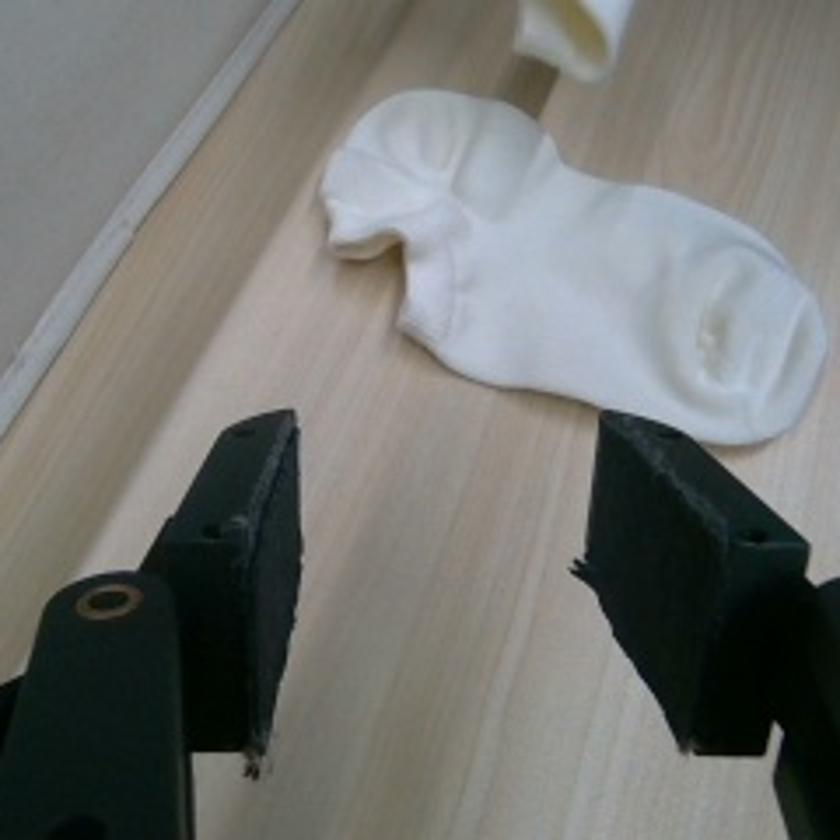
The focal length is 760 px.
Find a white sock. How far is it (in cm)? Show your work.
Pixel: (600, 295)
Endpoints: (331, 161), (802, 400)
Size in the image = √((802 − 331)² + (400 − 161)²) = 528 px
True size ≈ 15.3 cm
Depth = focal length × true size / size in the image = 760 × 15.3 / 528 = 22.0 cm
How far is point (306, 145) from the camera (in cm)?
24.9
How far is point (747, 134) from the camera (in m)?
0.256
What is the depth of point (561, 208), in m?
0.237
